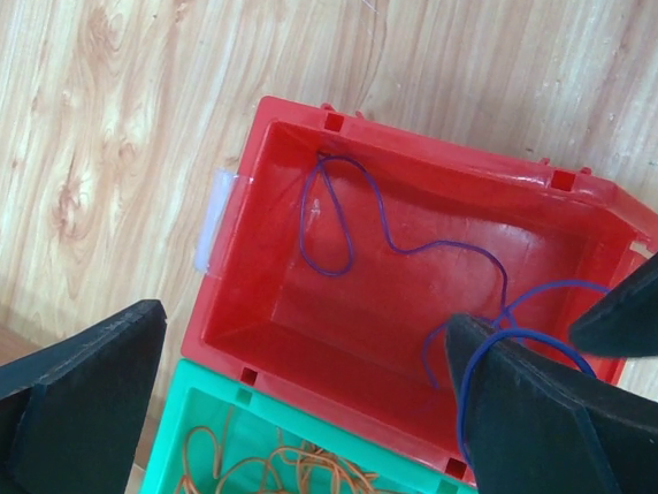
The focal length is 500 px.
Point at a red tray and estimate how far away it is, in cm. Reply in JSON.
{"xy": [305, 333], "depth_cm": 28.3}
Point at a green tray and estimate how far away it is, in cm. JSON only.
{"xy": [204, 394], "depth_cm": 23.1}
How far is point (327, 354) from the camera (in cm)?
26.0
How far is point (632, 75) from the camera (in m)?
0.237
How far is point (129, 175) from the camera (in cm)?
32.1
